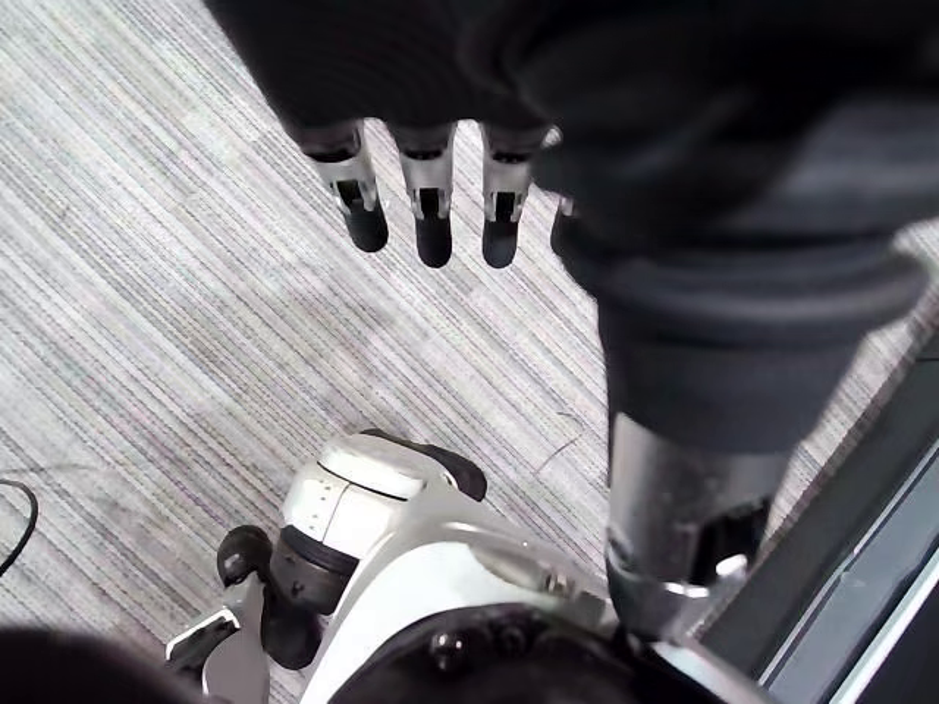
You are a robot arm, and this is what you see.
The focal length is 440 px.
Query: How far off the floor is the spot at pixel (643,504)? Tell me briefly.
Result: Its height is 0.527 m.
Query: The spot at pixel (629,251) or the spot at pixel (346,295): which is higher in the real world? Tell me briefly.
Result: It's the spot at pixel (629,251).
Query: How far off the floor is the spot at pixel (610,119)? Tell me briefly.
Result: Its height is 0.555 m.
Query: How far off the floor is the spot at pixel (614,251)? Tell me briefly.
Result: Its height is 0.546 m.
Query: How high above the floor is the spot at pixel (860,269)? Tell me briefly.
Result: Its height is 0.559 m.
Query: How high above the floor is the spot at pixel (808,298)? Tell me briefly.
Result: Its height is 0.556 m.
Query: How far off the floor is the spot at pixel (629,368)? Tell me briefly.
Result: It's 0.538 m up.
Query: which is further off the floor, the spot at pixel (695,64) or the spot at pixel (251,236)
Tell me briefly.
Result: The spot at pixel (695,64) is higher.
